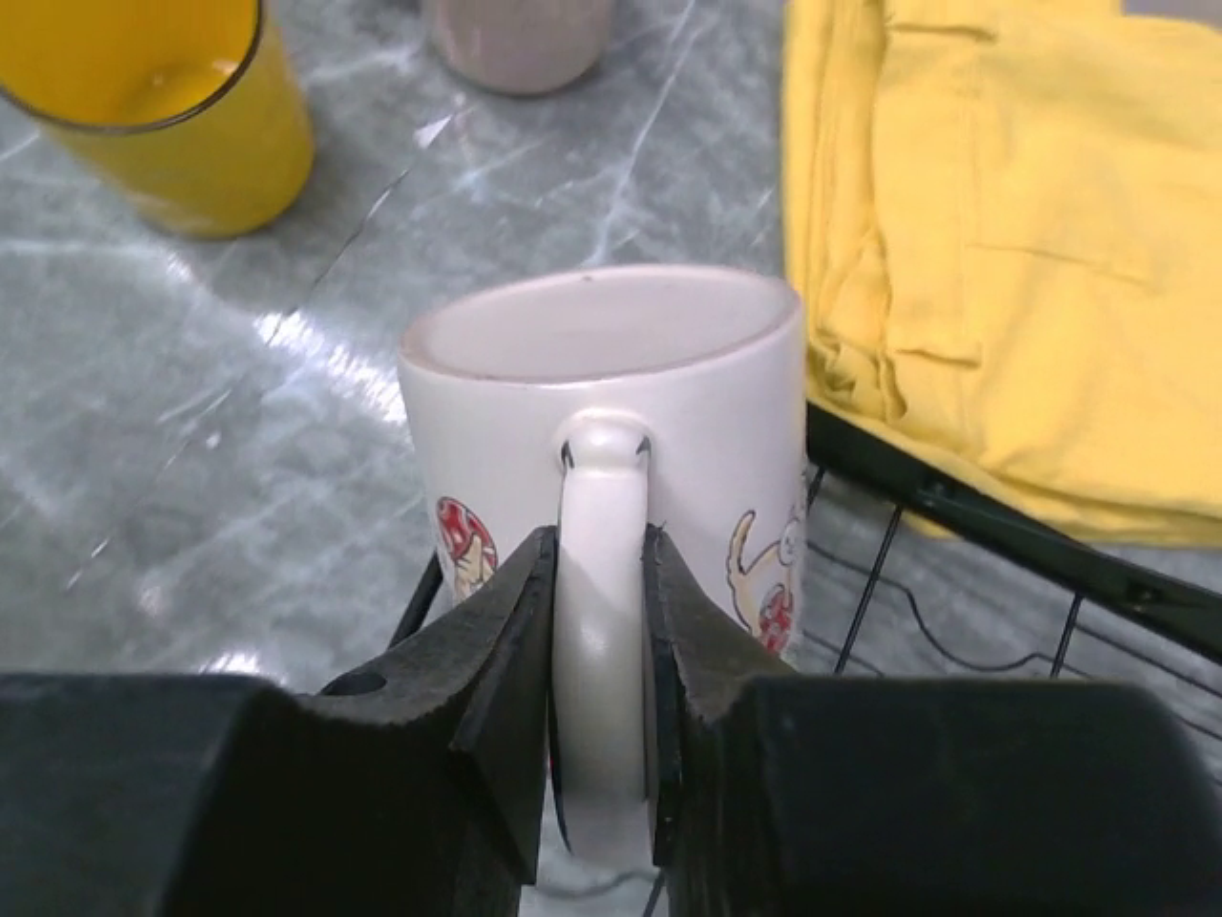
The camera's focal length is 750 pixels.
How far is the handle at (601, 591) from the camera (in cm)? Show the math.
True span ≈ 8.0 cm
Edge pixels: (601, 417), (601, 862)
Span in the image = 862 - 417 = 445 px
Depth = focal length · true span / span in the image = 750 · 8.0 / 445 = 13.5 cm
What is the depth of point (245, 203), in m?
0.290
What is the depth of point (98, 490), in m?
0.291
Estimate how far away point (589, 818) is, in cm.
12.6
